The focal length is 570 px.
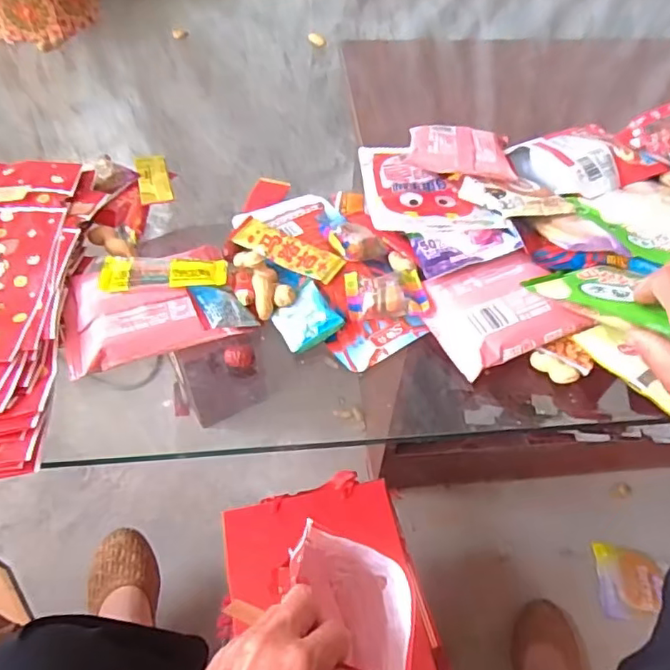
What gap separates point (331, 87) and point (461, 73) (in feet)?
0.755

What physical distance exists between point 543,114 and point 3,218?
3.187ft

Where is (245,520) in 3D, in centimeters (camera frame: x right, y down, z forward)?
(-9.8, 20.4, 63.1)

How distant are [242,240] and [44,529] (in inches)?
23.30

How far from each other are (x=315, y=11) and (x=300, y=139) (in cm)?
23.1

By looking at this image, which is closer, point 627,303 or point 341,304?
point 627,303

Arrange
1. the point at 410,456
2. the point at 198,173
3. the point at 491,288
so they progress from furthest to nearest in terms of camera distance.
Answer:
the point at 198,173 > the point at 410,456 > the point at 491,288

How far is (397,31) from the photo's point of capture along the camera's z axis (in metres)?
0.943

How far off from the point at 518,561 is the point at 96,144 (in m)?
0.975

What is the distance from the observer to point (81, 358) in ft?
1.463

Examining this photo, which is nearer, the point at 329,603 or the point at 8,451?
the point at 8,451

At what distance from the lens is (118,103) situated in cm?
93.8

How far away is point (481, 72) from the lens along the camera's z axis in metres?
1.010

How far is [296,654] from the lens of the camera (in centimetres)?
31.4

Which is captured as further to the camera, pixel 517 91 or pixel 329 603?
pixel 517 91

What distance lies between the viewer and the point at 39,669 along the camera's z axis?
326 mm

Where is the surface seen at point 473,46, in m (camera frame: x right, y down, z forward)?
(0.232, -0.485, 0.965)

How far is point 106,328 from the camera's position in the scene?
447mm

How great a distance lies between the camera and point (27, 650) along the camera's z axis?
1.065 ft

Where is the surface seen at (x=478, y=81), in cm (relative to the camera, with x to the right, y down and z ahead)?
(25.7, -45.3, 102.7)

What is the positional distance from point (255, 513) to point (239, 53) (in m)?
0.717

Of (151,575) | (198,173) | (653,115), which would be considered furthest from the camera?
(198,173)

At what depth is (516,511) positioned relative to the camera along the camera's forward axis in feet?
2.931
